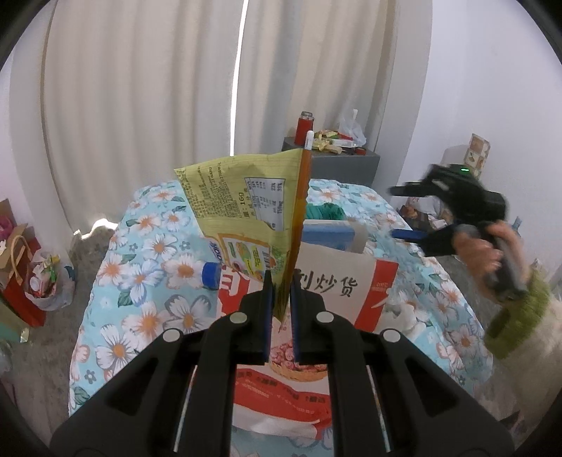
- For this image, determine the depth of the blue cap @ (210,276).
- 23.2 cm
- For this image, determine the depth of the red flask @ (304,128).
- 105.4 cm
- For this image, determine the depth of the large red-and-white snack bag @ (337,281).
- 18.4 cm
- For this image, determine the depth of the teal cloth @ (325,211).
- 34.5 cm
- For this image, determine the depth of the yellow snack wrapper @ (246,207).
- 11.2 cm
- For this image, determine the depth of the blue-and-white box @ (330,236).
- 27.1 cm
- Am I right that the grey nightstand @ (337,165) is closer to the camera than the floral bed cover @ (140,281), or not?
- No
- Give me the range from the camera to the surface at (417,361).
- 4.8 cm
